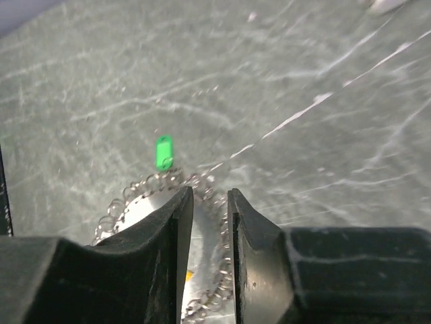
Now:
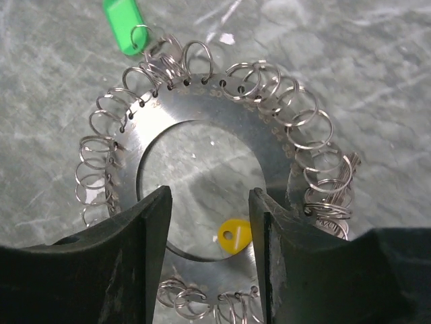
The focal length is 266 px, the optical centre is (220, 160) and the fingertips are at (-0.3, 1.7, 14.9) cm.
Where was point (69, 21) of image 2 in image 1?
[134, 141]
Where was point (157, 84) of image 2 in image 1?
[162, 186]
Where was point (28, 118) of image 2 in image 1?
[85, 181]
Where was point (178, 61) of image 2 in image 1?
[181, 180]
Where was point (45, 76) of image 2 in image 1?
[108, 163]
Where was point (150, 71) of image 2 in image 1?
[163, 179]
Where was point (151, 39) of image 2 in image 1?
[173, 166]
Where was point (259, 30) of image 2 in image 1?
[226, 180]
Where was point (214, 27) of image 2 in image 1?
[206, 171]
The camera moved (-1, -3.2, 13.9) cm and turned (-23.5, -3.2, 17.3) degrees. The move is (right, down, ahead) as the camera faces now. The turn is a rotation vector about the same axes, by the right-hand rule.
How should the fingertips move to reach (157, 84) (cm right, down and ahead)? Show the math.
Same point in image 1: (162, 186)
Lens distortion: too large to triangulate
Depth ≈ 16.8 cm
Right of the camera = (x − centre x) × depth / focal length = (157 − 220) × 16.8 / 266 = -4.0 cm
Down from the camera = (y − centre y) × depth / focal length = (84 − 160) × 16.8 / 266 = -4.8 cm
Offset = (right, down, depth) − fingertips = (-4.0, -4.8, 16.8) − (-0.3, 1.7, 14.9) = (-3.7, -6.5, 1.9) cm
Between the fingers? no
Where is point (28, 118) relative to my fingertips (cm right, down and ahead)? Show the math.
Same point in image 1: (85, 181)
Lens distortion: small
Without the rotation = (85, 181) rotated by (23.5, 3.2, -17.3) degrees = (96, 109)
Disparity in x = 96 − 28 = 68 px
Pixels from centre = 96 − 220 = -124 px
Depth = (focal length × move right − pixels from centre × move ahead) / disparity = (266 × (-1) − (-124) × 13.9) / 68 = (-266 − (-1723.6)) / 68 = 1457.6 / 68 = 21.4 cm
Right of the camera ≈ -15.7 cm
Down from the camera ≈ -3.4 cm
Offset = (right, down, depth) − fingertips = (-15.7, -3.4, 21.4) − (-0.3, 1.7, 14.9) = (-15.4, -5.1, 6.5) cm
Between the fingers? no
